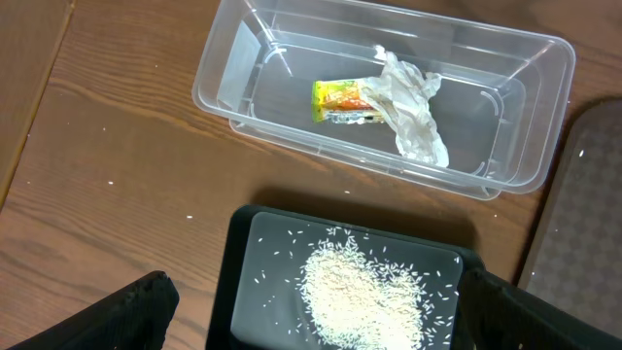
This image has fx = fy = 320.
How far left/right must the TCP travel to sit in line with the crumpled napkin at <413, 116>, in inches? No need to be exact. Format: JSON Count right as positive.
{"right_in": 4}
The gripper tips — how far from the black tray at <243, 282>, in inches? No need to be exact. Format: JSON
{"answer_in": 13}
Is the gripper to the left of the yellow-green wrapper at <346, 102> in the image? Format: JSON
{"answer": true}
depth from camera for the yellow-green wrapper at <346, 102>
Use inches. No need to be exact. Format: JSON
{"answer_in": 14}
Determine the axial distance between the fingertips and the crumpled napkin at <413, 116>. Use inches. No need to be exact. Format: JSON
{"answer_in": 10}
